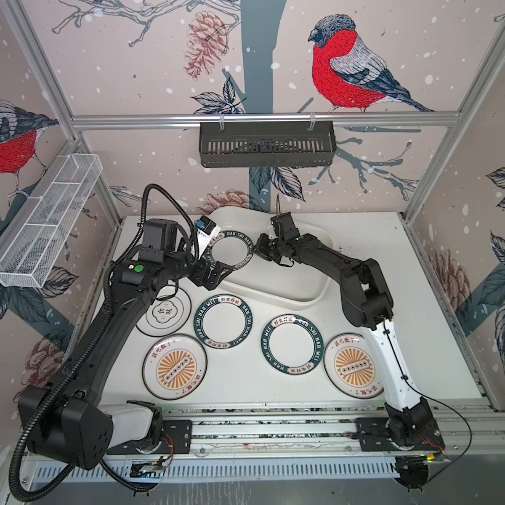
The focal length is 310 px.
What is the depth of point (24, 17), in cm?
73.9
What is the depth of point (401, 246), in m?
1.147
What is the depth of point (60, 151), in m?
0.923
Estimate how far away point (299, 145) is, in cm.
108.0
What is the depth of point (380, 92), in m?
0.912
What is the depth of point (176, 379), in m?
0.835
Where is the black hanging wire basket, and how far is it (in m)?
(255, 143), 1.082 m
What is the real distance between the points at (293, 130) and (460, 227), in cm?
59.2
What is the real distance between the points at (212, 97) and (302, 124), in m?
0.287
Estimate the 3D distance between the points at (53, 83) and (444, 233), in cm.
131.9
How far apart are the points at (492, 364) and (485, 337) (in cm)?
7.2
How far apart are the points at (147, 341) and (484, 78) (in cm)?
120.6
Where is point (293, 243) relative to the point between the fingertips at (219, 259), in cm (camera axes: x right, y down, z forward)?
19.6, -3.9, 6.4
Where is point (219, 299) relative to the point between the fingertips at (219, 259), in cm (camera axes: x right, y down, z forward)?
-2.0, 14.1, 21.0
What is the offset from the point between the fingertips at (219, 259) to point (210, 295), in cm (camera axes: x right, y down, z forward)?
-5.1, 13.0, 23.0
